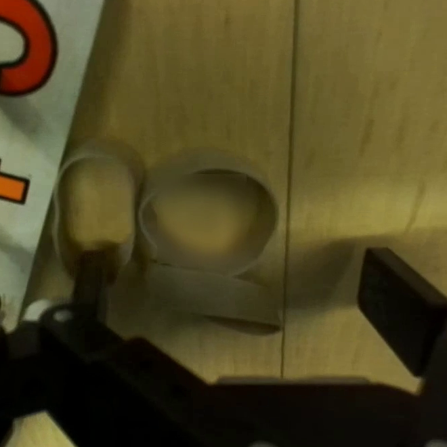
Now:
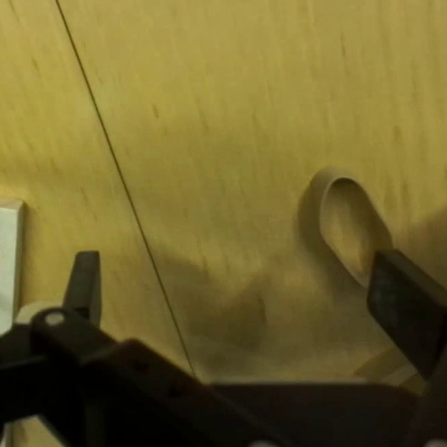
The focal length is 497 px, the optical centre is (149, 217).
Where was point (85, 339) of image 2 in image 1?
on the gripper
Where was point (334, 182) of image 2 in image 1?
out of view
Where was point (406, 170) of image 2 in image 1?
out of view
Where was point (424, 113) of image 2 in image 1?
out of view
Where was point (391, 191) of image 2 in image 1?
out of view
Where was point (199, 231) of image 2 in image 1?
[385, 73]
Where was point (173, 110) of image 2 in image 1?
out of view
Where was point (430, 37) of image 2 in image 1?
out of view
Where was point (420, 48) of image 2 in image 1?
out of view
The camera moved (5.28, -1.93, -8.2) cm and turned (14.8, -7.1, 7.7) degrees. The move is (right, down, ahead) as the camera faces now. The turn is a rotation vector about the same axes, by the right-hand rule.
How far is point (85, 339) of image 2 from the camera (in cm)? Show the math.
Same point in image 1: it moves with the camera, so can't triangulate
Depth ≈ 10.5 cm
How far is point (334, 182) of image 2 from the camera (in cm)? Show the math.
Same point in image 1: out of view, so can't triangulate
Depth ≈ 19.9 cm
